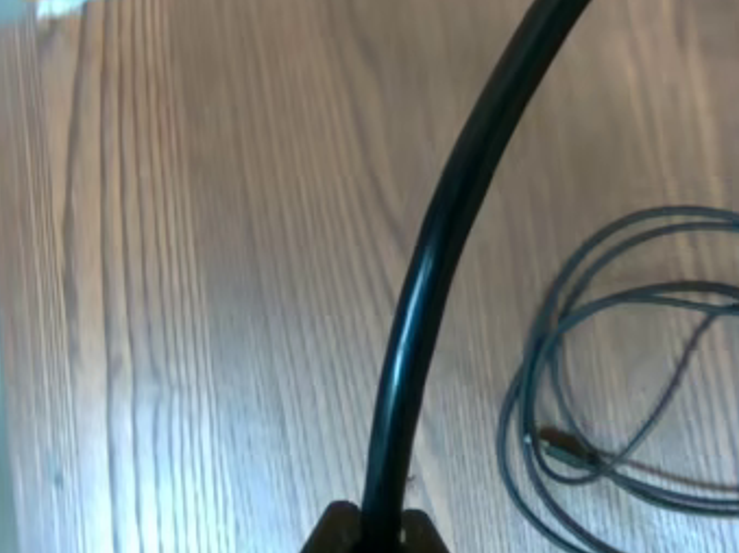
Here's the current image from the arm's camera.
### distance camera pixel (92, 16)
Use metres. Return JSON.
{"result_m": 0.448}

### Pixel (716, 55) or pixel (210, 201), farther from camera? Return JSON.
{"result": "pixel (210, 201)"}

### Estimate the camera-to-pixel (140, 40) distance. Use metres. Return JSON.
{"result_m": 0.437}

